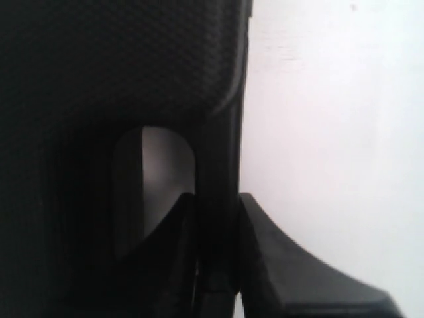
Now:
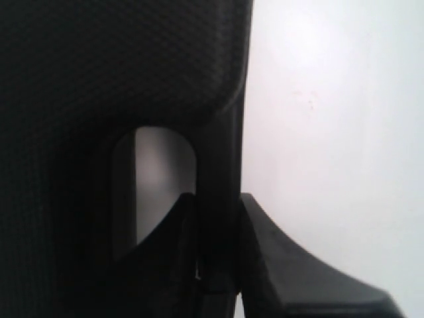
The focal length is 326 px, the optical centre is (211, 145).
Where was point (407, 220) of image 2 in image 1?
out of view
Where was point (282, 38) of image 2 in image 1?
out of view
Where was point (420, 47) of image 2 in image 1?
out of view
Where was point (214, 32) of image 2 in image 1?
moved
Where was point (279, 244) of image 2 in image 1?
on the gripper
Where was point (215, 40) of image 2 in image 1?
moved
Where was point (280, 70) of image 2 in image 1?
out of view
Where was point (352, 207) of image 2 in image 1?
out of view
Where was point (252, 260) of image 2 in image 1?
on the gripper
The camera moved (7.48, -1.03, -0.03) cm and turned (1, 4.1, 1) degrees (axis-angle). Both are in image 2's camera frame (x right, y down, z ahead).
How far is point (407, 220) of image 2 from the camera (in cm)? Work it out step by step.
Same point in image 1: out of view, so can't triangulate
Depth by eye ~ 15.3 cm
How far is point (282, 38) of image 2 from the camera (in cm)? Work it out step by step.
Same point in image 1: out of view, so can't triangulate
Depth by eye ~ 13.3 cm
